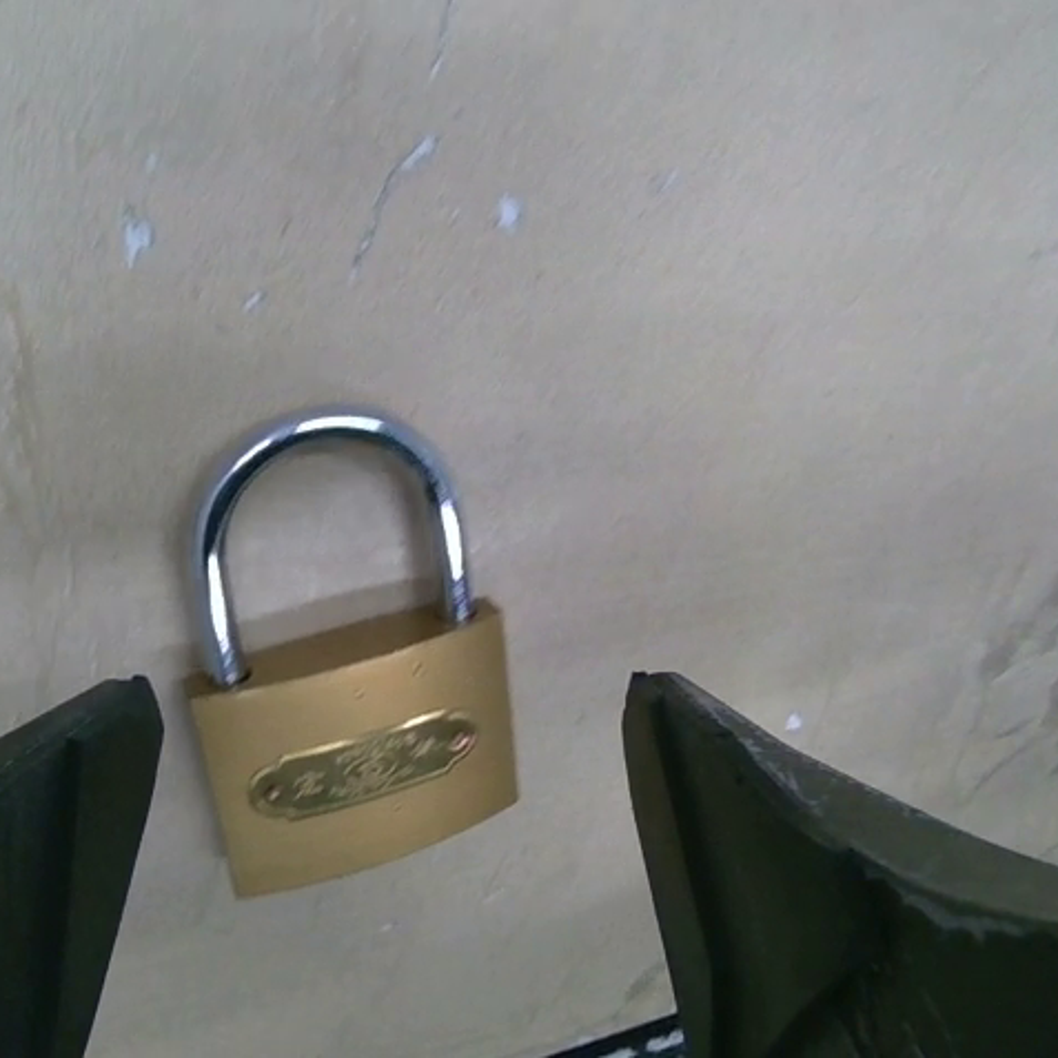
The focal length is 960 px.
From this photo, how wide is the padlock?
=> 2.5 inches
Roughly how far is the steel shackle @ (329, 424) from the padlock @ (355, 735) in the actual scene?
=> 2.5 inches
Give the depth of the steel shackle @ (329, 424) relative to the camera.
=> 7.3 inches
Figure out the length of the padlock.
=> 3.9 inches
